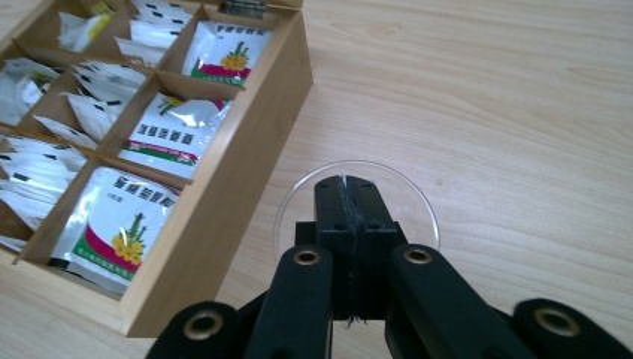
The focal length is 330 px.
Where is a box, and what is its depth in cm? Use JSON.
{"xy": [178, 277], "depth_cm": 17.4}
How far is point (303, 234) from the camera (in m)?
0.091
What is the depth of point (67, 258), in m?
0.186
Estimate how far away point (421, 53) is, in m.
0.303
